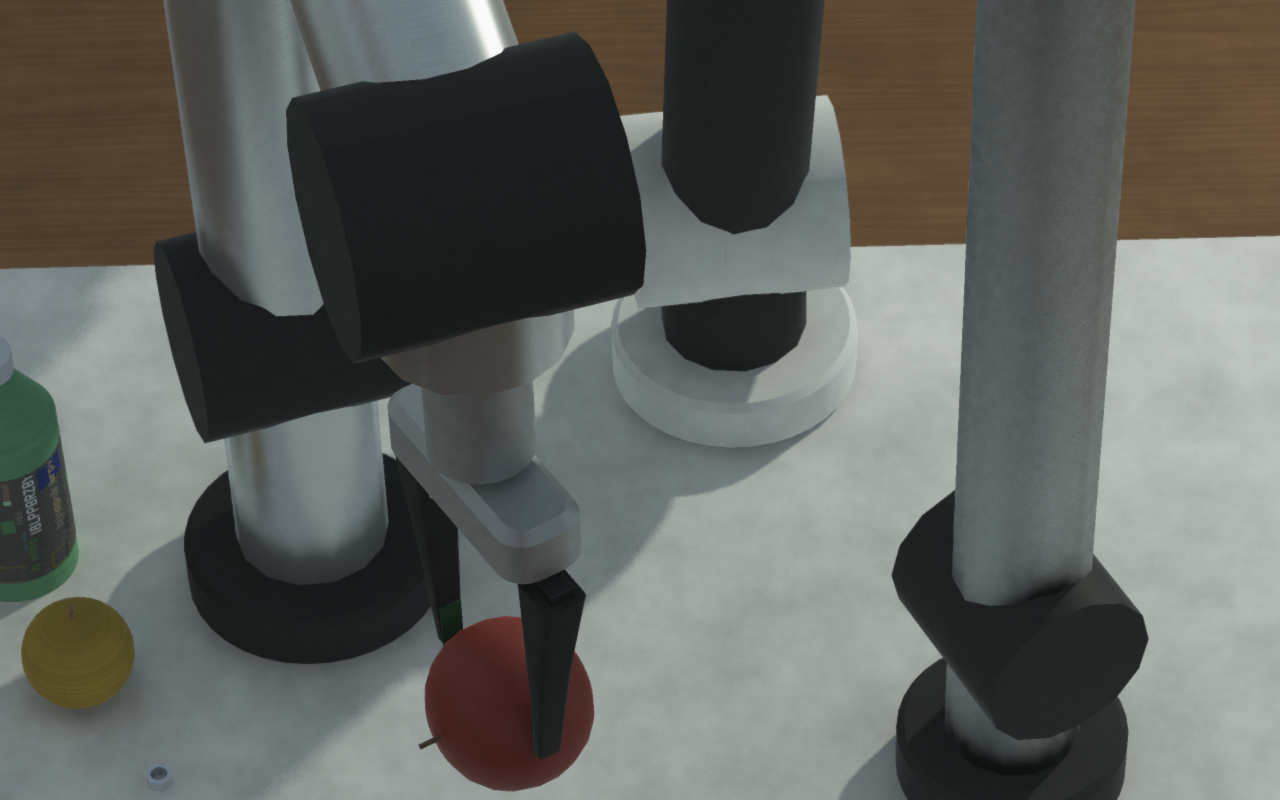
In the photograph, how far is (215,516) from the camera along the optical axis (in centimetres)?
245.3

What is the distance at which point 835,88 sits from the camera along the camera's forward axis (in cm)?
369.2

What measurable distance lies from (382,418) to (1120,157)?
0.642m

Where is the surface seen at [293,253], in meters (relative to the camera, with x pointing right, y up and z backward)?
(-0.173, 0.073, -2.251)

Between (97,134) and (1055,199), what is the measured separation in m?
1.768

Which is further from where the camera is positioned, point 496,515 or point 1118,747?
point 1118,747

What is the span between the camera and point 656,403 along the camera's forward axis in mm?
2521

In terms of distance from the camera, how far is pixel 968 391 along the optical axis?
7.028ft

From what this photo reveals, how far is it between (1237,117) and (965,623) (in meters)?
1.496

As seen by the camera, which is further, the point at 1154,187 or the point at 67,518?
the point at 1154,187

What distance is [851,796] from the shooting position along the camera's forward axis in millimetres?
2349

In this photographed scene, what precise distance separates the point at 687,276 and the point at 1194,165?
4.096ft

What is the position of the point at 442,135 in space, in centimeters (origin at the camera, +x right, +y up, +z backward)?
(-7.6, 10.2, -173.0)

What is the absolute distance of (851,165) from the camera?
142.74 inches

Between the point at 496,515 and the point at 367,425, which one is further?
the point at 367,425

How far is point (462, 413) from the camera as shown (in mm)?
1831

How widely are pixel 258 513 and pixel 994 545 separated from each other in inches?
16.62

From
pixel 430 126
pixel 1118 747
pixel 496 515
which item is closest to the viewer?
pixel 430 126

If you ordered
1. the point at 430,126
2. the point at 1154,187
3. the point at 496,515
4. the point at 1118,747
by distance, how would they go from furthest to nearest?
the point at 1154,187 → the point at 1118,747 → the point at 496,515 → the point at 430,126

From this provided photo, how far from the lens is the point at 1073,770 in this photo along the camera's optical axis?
231.3cm

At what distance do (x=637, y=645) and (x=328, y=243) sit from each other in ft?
2.307

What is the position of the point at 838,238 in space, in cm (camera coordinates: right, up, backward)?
(10.8, 8.8, -244.4)

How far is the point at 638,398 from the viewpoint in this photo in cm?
253.3
